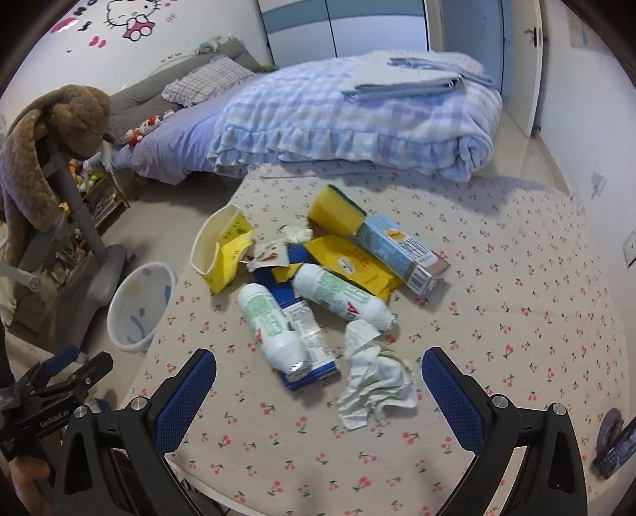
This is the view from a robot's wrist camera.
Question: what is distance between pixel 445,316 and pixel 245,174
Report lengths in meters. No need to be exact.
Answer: 0.66 meters or so.

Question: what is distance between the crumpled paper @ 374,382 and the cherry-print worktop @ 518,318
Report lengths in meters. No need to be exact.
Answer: 0.21 meters or so.

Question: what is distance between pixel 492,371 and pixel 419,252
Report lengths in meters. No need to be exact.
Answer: 0.17 meters or so.

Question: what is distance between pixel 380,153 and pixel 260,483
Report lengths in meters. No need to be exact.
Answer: 0.49 meters or so.

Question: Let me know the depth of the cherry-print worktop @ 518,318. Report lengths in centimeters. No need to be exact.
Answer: Roughly 23 centimeters.

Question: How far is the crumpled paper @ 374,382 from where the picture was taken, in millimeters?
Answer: The camera is 196 millimeters from the crumpled paper @ 374,382.

